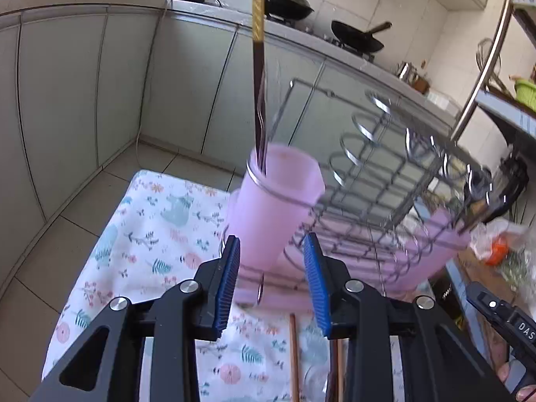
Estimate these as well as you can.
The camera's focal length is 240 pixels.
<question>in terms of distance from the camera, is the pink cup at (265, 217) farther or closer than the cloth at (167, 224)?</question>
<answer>closer</answer>
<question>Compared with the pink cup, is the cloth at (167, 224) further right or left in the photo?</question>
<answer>left</answer>
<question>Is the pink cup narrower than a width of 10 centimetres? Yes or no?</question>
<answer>yes</answer>
